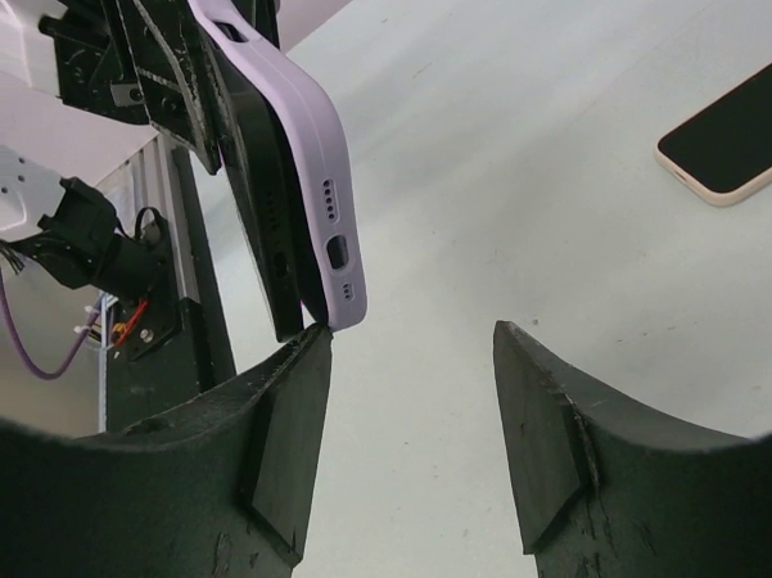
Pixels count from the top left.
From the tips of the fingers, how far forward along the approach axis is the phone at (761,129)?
20.5 cm
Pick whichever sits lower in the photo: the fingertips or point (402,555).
point (402,555)
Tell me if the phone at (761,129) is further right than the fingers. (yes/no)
yes
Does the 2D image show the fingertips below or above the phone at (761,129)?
below
